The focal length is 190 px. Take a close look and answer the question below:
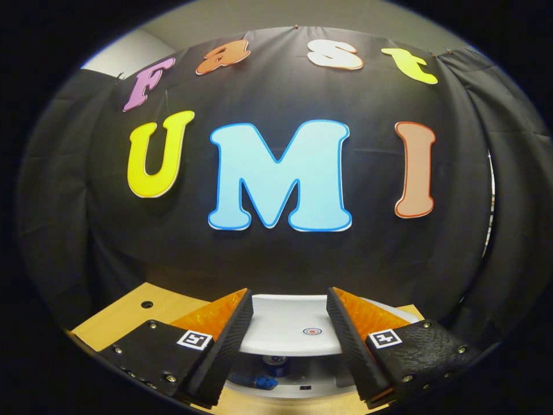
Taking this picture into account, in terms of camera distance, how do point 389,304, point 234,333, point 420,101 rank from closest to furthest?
point 234,333
point 420,101
point 389,304

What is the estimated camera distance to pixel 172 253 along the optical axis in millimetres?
515

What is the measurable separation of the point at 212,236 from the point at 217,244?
27mm

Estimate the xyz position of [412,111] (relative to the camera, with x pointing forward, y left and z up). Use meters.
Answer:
(0.347, -0.379, 0.320)

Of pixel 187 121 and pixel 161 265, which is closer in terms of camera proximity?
pixel 187 121

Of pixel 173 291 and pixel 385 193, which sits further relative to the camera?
pixel 173 291

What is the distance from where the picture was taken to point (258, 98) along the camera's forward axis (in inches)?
16.17

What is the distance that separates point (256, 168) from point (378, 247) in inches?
15.35

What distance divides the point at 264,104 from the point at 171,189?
370mm

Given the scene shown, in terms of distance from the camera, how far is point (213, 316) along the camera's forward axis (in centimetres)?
9.6

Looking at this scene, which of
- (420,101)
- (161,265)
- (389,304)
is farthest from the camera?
(161,265)

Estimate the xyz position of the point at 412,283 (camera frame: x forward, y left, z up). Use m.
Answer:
(0.441, -0.454, -0.288)

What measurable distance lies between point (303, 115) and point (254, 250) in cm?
40.5

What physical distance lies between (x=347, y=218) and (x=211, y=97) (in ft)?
1.761

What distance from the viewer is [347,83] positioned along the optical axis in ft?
1.217

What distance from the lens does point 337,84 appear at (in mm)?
375

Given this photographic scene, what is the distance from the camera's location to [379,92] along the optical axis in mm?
358

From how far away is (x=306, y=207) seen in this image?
0.402m

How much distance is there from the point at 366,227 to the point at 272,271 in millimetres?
278

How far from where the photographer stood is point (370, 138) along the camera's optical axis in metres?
0.379

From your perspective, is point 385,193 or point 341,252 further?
point 341,252

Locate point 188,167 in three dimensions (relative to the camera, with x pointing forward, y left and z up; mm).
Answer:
(456, 245, 126)

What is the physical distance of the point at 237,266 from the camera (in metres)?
0.482
